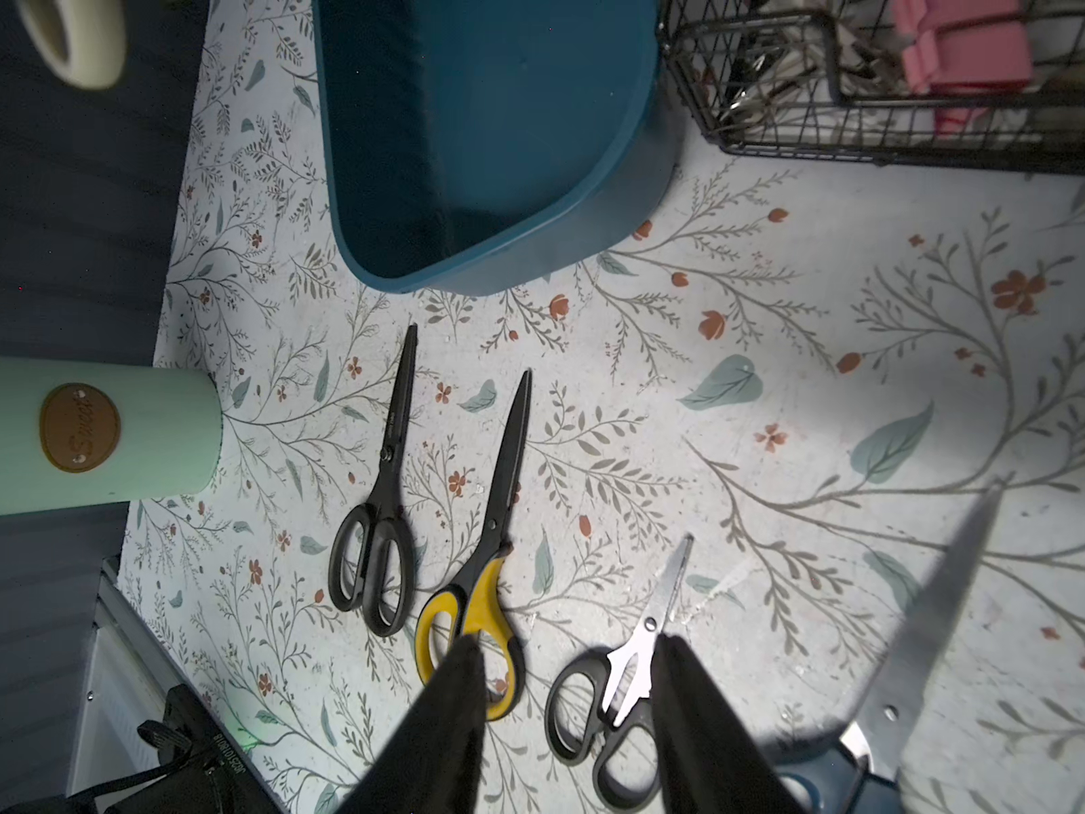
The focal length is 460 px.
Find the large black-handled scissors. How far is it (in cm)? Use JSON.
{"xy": [373, 524], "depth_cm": 28.3}
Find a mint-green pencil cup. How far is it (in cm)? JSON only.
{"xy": [57, 433], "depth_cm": 30.4}
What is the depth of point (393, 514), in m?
0.275
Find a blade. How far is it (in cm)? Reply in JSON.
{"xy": [894, 696], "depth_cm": 15.6}
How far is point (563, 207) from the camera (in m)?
0.152
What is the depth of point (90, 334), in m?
0.449
